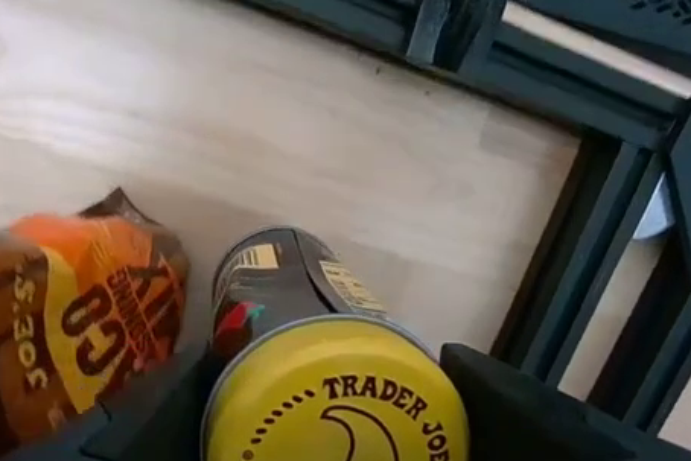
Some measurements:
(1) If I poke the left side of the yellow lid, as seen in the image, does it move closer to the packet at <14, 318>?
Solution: no
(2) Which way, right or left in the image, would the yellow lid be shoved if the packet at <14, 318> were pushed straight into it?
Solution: right
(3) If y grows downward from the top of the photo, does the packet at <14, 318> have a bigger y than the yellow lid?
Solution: no
